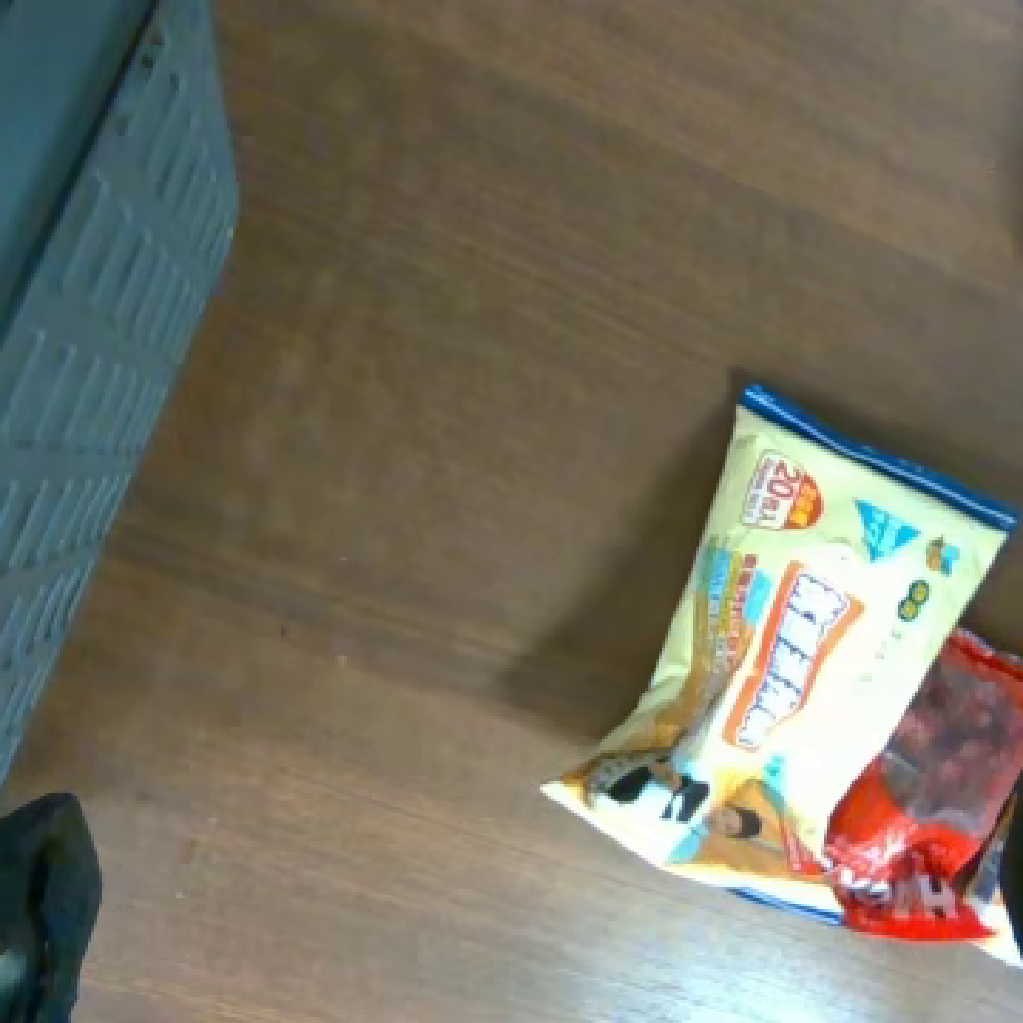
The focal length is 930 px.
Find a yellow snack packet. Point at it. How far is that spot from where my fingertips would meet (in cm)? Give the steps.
Where the fingertips would meet: at (549, 842), depth ≈ 9.5 cm
Yellow snack packet: at (848, 549), depth ≈ 41.7 cm
Forward = object depth - fingertip depth = 41.7 - 9.5 = 32.2 cm
Right of the fingertips ≈ 13.2 cm
Down from the fingertips ≈ -1.8 cm
Distance = sqrt(forward^2 + right^2 + down^2) = sqrt(32.2^2 + 13.2^2 + (-1.8)^2) = 34.8 cm
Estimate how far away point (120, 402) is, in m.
0.30
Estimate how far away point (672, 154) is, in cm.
44.1
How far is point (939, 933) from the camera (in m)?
0.43
